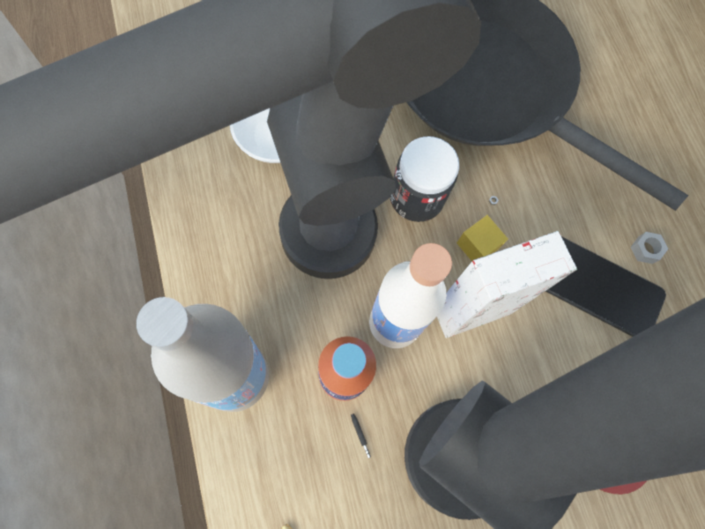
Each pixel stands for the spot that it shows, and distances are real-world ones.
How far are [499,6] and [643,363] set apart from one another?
642 millimetres

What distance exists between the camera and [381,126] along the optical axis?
420mm

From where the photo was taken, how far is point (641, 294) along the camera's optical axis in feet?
2.226

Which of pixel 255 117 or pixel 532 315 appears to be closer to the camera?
pixel 532 315

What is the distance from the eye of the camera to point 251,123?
71.8 centimetres

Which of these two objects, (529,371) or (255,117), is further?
(255,117)

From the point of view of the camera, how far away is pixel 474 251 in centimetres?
66.6

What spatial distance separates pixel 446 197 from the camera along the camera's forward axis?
2.117 ft

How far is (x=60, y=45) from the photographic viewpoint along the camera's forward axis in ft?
5.633

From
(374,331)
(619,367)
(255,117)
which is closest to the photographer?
(619,367)

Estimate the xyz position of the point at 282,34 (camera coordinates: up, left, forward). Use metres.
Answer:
(0.119, 0.036, 0.300)

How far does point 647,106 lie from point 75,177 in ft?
2.364

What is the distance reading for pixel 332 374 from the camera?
54.3 centimetres

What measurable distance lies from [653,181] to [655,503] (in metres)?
0.352

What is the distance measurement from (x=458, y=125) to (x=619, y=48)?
26.3cm

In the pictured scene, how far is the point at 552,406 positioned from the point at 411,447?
0.908 ft

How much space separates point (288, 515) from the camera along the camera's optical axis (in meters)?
0.598

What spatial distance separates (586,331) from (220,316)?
0.436m

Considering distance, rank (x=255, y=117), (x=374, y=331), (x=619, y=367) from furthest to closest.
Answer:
(x=255, y=117), (x=374, y=331), (x=619, y=367)

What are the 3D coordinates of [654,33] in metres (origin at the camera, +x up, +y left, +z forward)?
(0.319, -0.416, 0.800)

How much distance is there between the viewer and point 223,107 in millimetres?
314

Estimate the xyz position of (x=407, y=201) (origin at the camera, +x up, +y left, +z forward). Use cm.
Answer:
(7.1, -6.2, 65.0)
